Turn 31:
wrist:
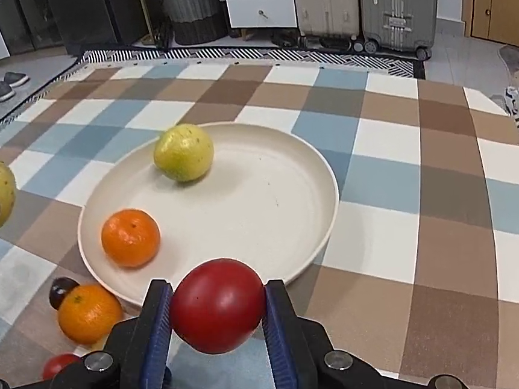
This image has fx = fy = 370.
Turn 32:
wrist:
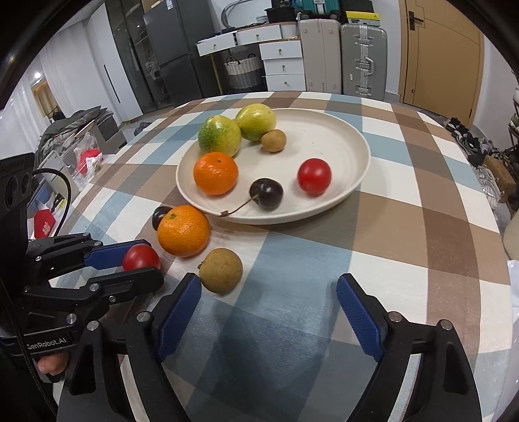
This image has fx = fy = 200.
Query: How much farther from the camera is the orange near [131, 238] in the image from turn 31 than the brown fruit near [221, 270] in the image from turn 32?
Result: 13.1 centimetres
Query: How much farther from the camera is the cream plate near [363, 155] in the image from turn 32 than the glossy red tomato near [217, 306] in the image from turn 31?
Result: 5.8 centimetres
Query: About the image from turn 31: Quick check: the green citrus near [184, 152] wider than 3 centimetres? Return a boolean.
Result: true
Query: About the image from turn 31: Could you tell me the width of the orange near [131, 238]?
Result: 4.1 centimetres
